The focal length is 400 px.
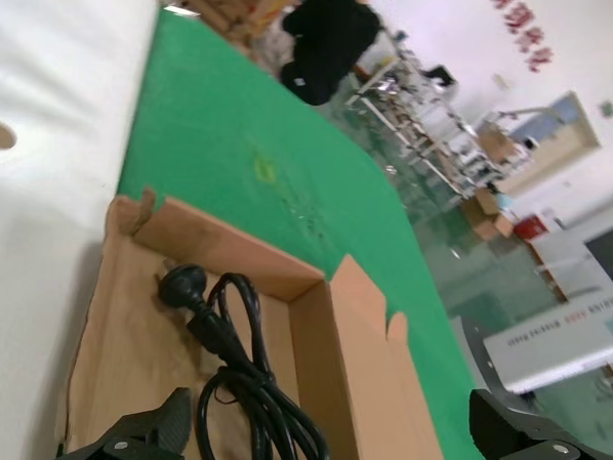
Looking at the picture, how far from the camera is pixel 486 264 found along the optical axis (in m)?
4.588

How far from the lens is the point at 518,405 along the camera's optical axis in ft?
6.961

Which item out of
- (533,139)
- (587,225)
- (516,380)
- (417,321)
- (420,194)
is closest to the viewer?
(417,321)

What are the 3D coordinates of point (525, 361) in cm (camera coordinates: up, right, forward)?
(-69.0, 115.0, 210.5)

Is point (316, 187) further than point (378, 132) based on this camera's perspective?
No

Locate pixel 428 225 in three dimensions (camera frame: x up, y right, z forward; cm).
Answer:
(3.9, 117.7, 388.3)

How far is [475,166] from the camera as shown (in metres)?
5.312

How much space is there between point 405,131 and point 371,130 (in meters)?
0.685

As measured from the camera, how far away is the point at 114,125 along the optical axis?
38.3cm

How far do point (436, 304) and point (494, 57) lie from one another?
526.9cm

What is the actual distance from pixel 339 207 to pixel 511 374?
1.983 metres

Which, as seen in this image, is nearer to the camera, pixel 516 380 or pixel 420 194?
pixel 516 380

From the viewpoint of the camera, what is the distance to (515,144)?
15.764 feet

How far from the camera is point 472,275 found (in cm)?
397.3

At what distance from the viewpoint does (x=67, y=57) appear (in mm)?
387

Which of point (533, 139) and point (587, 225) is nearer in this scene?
point (533, 139)

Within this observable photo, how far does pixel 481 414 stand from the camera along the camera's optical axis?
0.442 ft

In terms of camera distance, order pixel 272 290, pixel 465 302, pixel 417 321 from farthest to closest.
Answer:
pixel 465 302, pixel 417 321, pixel 272 290

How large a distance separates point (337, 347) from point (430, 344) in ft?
1.004

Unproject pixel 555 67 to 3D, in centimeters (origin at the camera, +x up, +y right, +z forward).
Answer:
(205.5, 313.2, 506.7)

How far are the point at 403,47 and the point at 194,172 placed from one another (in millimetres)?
4489

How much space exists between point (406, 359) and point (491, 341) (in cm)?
201.2

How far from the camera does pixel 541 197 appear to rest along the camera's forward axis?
20.495 ft
